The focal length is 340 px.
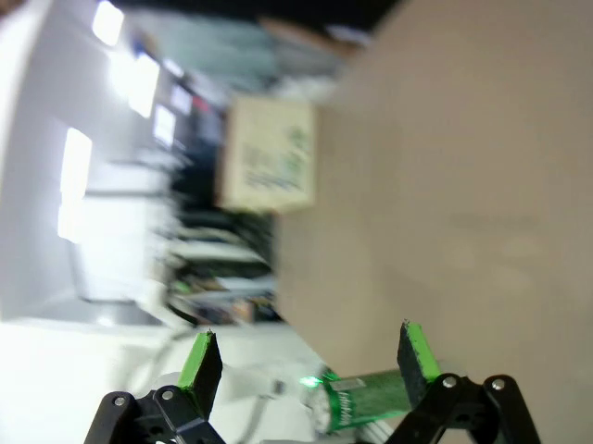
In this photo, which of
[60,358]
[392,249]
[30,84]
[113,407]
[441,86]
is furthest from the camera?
[30,84]

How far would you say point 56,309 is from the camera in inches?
88.67

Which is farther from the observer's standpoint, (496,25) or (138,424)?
(496,25)

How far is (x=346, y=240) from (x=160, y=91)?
3712 mm

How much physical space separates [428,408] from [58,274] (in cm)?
308.5

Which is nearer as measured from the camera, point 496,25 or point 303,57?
point 496,25

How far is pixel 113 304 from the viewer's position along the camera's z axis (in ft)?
8.010

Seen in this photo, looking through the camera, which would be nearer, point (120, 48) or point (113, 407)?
point (113, 407)

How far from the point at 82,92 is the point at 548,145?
3.519 meters

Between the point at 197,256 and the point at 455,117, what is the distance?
1.815 meters

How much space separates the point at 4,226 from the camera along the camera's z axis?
172.1 cm

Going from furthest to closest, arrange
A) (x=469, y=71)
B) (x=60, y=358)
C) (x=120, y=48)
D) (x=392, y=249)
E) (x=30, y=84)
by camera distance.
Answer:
(x=120, y=48) → (x=30, y=84) → (x=60, y=358) → (x=392, y=249) → (x=469, y=71)

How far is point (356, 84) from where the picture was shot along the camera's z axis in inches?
22.41

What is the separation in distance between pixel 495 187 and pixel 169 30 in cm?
174.0

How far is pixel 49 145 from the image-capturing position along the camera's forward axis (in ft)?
7.289

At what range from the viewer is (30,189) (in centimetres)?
201.6

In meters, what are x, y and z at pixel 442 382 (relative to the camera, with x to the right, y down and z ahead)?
(0.049, 0.053, 0.100)

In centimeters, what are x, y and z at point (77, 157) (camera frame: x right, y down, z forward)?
(-205.0, -65.6, 264.0)

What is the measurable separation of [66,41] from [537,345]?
344.9 centimetres

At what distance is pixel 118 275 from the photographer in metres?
2.292

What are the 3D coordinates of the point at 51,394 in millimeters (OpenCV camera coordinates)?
(-1408, 952, 1403)

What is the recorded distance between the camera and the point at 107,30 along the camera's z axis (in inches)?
106.77

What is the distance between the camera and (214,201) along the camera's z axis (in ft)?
6.391
